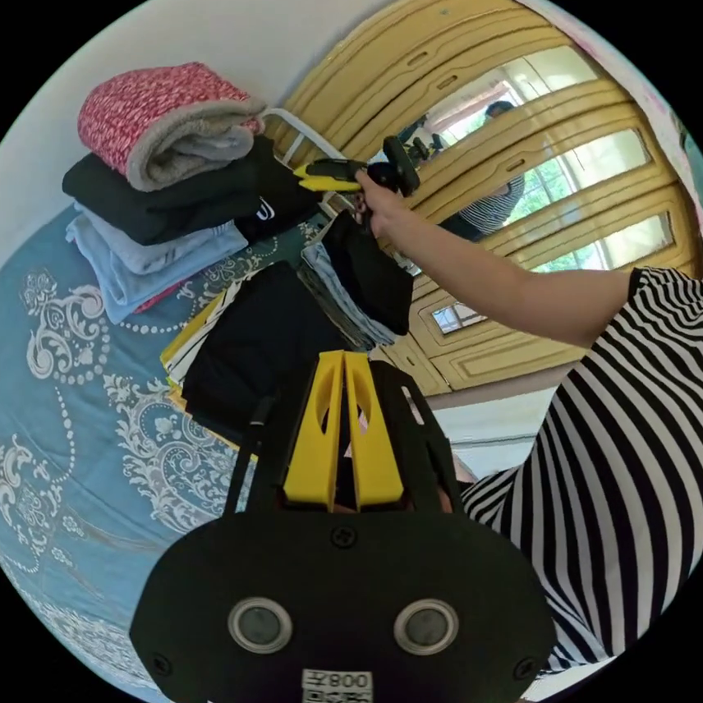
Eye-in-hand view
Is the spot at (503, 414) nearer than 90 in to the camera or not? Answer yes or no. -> Yes.
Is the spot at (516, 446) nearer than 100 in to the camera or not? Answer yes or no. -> Yes.
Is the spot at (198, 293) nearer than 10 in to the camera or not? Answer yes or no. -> No.
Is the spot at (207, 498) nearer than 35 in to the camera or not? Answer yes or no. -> Yes.
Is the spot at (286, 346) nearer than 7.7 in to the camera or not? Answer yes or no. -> No.
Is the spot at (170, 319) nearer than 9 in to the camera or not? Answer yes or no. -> No.
